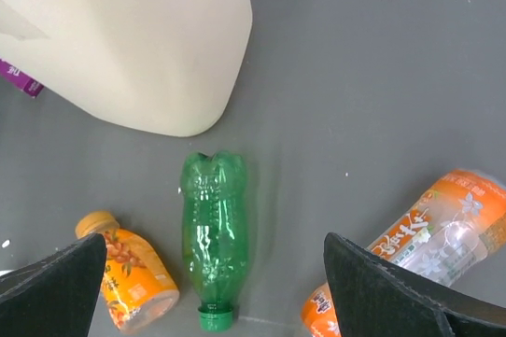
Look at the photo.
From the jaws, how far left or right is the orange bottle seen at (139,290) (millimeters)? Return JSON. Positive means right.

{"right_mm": -67}

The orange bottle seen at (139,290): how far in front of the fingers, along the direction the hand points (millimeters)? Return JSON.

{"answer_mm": 55}

